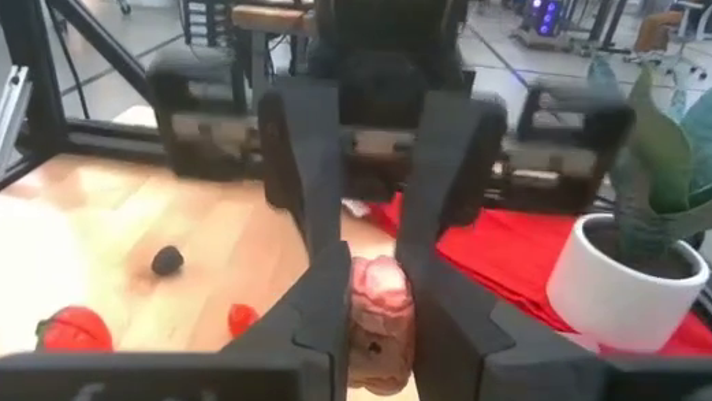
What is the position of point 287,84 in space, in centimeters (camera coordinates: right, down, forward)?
(-2.6, -4.4, 16.7)

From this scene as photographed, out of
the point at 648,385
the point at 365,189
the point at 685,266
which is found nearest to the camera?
the point at 648,385

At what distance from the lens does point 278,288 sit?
39.3 centimetres

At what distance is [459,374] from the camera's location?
69 mm

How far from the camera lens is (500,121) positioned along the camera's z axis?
163mm

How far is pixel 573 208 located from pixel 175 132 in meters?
0.174

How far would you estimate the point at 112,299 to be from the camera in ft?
1.169

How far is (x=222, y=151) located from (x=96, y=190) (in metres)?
0.392

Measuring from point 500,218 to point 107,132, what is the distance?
520 mm

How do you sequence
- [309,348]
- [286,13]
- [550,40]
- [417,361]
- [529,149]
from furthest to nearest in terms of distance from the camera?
[550,40], [286,13], [529,149], [417,361], [309,348]

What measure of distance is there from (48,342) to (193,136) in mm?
199

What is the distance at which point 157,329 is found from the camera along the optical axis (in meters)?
0.336

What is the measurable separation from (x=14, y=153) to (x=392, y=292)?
612 mm

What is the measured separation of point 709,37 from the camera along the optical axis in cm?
383.0

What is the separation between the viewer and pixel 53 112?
534mm

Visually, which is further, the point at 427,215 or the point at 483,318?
the point at 427,215

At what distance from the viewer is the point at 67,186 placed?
0.492 metres

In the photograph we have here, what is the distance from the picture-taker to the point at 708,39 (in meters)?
3.829

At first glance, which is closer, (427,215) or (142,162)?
(427,215)

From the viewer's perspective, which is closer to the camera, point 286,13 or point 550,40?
point 286,13

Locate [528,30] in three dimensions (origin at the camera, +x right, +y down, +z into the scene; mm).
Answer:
(1881, -1861, 4969)

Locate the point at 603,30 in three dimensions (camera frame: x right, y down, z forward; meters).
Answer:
(2.473, -1.700, 4.573)

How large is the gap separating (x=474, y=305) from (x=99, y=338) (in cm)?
30.1
